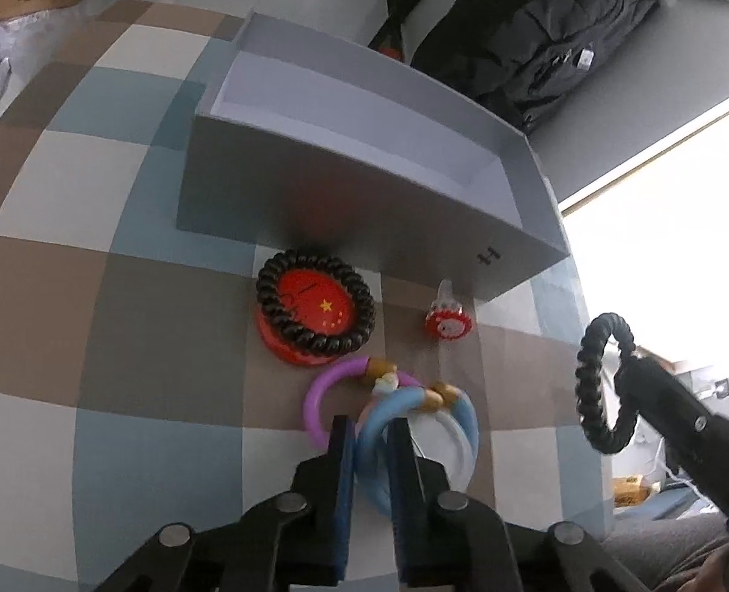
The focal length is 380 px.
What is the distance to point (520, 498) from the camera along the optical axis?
17.3 centimetres

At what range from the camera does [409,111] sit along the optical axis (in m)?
0.204

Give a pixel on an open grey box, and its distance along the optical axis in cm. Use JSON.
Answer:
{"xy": [356, 190], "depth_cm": 13.4}

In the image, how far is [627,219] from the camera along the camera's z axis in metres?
0.458

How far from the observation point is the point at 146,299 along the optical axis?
5.01 inches

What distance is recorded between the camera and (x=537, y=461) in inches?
7.51

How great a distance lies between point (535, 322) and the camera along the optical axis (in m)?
0.240

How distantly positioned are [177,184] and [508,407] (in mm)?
208

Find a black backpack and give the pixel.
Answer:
[552,25]

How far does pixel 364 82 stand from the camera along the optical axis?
0.185 meters

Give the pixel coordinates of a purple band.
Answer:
(329, 404)

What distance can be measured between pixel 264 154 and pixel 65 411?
0.367 feet

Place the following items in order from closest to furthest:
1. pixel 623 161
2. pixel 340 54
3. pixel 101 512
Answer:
1. pixel 101 512
2. pixel 340 54
3. pixel 623 161

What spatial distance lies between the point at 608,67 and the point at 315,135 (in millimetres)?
481

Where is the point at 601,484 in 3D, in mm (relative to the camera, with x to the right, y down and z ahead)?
(179, 136, 215)

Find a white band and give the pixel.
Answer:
[445,447]

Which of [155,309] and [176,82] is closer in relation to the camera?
[155,309]

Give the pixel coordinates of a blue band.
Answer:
(374, 427)

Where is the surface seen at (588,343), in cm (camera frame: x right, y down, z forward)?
(7.3, 1.4, 10.7)

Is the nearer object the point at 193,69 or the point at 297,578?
the point at 297,578

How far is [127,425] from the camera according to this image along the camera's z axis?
4.15 inches

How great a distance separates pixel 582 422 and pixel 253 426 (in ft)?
0.379

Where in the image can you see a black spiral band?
(315, 312)
